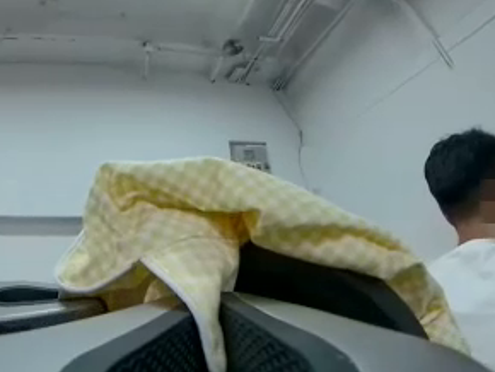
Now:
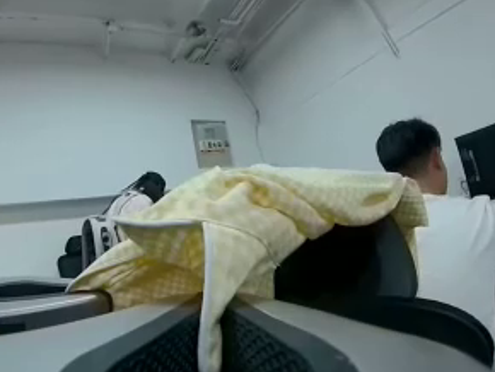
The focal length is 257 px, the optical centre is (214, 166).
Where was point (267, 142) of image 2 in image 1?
[309, 164]
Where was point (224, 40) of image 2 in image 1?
[264, 58]
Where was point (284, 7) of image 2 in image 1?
[326, 22]
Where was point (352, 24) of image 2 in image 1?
[399, 34]
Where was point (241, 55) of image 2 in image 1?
[283, 74]
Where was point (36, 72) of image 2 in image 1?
[77, 91]
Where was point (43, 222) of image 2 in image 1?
[73, 237]
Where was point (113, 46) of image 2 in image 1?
[152, 67]
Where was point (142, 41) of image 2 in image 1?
[181, 62]
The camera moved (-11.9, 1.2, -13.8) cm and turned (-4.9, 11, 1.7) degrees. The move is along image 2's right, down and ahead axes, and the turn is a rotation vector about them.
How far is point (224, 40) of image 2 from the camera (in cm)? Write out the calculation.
In image 1: (264, 58)
Lens distortion: too large to triangulate
Depth ≈ 287.8 cm
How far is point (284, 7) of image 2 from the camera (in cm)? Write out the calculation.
In image 1: (326, 22)
Lens distortion: too large to triangulate
Depth ≈ 258.5 cm
